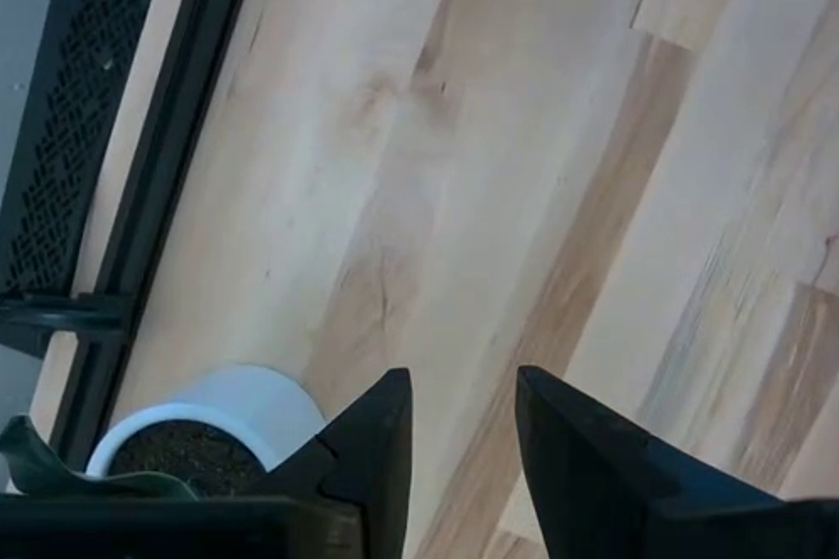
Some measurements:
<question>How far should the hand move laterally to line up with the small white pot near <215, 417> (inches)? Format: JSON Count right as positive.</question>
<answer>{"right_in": -3.8}</answer>
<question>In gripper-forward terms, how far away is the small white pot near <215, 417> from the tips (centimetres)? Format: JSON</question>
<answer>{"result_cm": 10.7}</answer>
